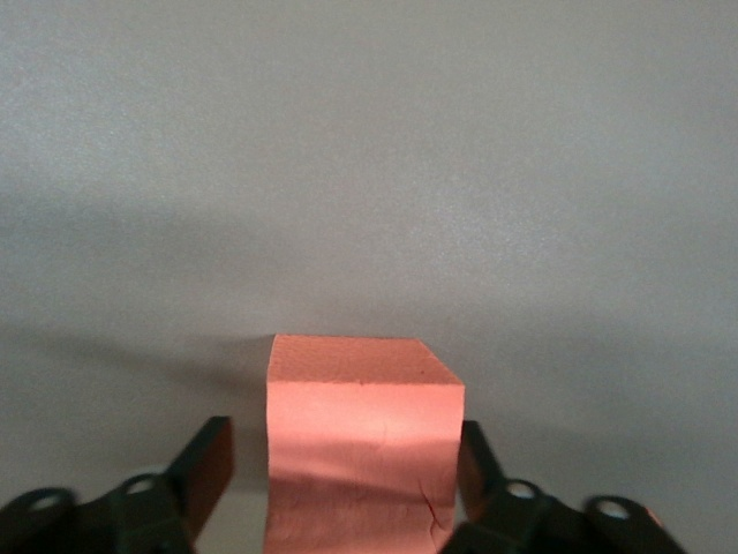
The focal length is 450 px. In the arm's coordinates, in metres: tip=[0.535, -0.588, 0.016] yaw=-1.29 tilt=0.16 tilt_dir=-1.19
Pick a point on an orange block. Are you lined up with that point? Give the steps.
Orange block: pixel (364, 412)
Going straight down, the gripper lands at: (344, 451)
Offset right in the picture ≈ 0.002 m
Offset up in the picture ≈ 0.029 m
Picture right, in the arm's axes = (cos(yaw), sin(yaw)) = (cos(-1.29), sin(-1.29)) = (0.277, -0.961)
Picture up, in the arm's axes = (-sin(yaw), cos(yaw)) = (0.961, 0.277)
Move = offset right · picture right + offset up · picture up = 0.002 · (0.277, -0.961) + 0.029 · (0.961, 0.277) = (0.028, 0.006) m
Target = tip + move = (0.535, -0.588) + (0.028, 0.006) = (0.563, -0.582) m
Length of the move = √(0.028² + 0.006²) = 0.029 m
Lined up (within 0.02 m)? 0.029 ≥ 0.02, so no
